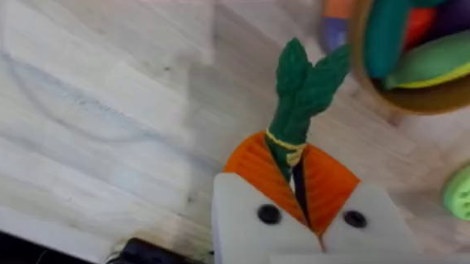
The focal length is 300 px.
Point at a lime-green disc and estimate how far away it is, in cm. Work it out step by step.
Position in the image: (456, 192)
Opposite edges: (456, 173), (456, 216)
Size in the image = 216 - 173 = 43 px
Real size ≈ 5.5 cm
Depth = focal length · real size / size in the image = 300 · 5.5 / 43 = 38.4 cm
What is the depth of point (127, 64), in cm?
29.7
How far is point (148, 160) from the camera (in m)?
0.338
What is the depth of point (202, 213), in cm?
36.7
